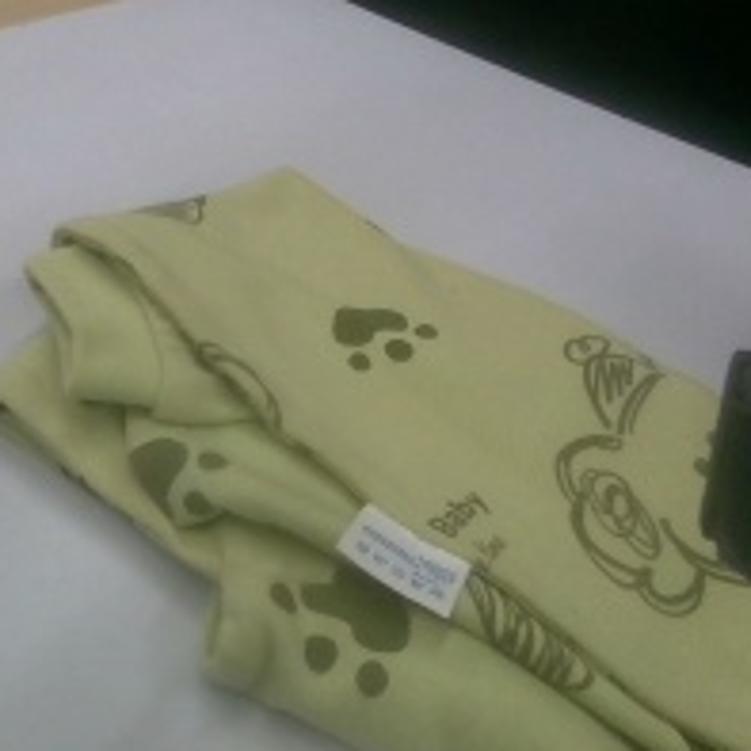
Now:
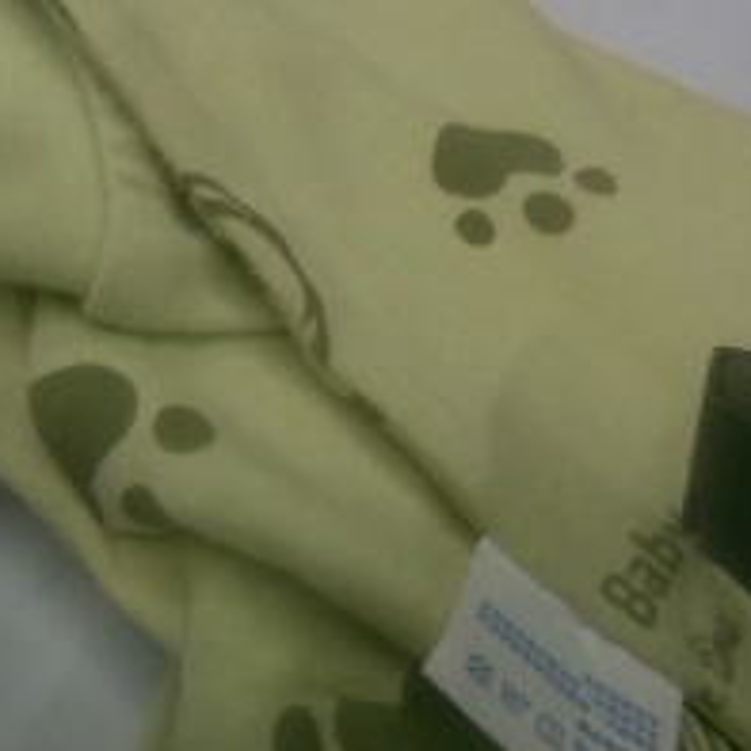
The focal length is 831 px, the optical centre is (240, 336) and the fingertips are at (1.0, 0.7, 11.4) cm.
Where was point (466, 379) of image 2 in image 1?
[359, 435]
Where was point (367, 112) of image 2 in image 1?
[295, 304]
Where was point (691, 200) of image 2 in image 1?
[483, 337]
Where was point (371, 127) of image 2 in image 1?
[297, 312]
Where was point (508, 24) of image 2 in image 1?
[373, 248]
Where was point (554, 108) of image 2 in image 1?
[402, 293]
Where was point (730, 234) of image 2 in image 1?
[505, 354]
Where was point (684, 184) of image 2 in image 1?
[478, 329]
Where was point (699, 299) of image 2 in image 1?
[487, 389]
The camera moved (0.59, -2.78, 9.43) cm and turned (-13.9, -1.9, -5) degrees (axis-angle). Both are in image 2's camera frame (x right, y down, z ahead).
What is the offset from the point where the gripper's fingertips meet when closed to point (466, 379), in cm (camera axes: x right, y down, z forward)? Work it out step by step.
In image 1: (359, 435)
Lens distortion: small
Corrected for the turn = (359, 435) rotated by (13.9, 1.9, 5) degrees = (387, 244)
Disparity in y = 244 - 379 = -135 px
Pixels from centre = 244 - 336 = -92 px
Depth = (focal length * move down - pixels from centre * move ahead) / disparity = (831 * (-2.78) - (-92) * 9.43) / (-135) = (-2310.18 - (-867.56)) / (-135) = -1442.62 / (-135) = 10.7 cm
Right of the camera = (x - centre x) * depth / focal length = (466 - 240) * 10.7 / 831 = 2.9 cm
Down from the camera = (y - centre y) * depth / focal length = (379 - 336) * 10.7 / 831 = 0.6 cm
From the fingertips = (right, down, depth) - fingertips = (2.9, 0.6, 10.7) - (1.0, 0.7, 11.4) = (1.9, -0.1, -0.7) cm
Between the fingers? yes
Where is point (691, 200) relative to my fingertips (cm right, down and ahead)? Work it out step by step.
In image 1: (483, 337)
Lens distortion: small
Corrected for the turn = (483, 337) rotated by (13.9, 1.9, 5) degrees = (528, 154)
Disparity in x = 528 - 691 = -163 px
Pixels from centre = 528 - 240 = 288 px
Depth = (focal length * move right - pixels from centre * move ahead) / disparity = (831 * 0.59 - 288 * 9.43) / (-163) = (490.29 - 2715.84) / (-163) = -2225.55 / (-163) = 13.7 cm
Right of the camera = (x - centre x) * depth / focal length = (691 - 240) * 13.7 / 831 = 7.4 cm
Down from the camera = (y - centre y) * depth / focal length = (200 - 336) * 13.7 / 831 = -2.2 cm
From the fingertips = (right, down, depth) - fingertips = (7.4, -2.2, 13.7) - (1.0, 0.7, 11.4) = (6.4, -2.9, 2.3) cm
Between the fingers? no
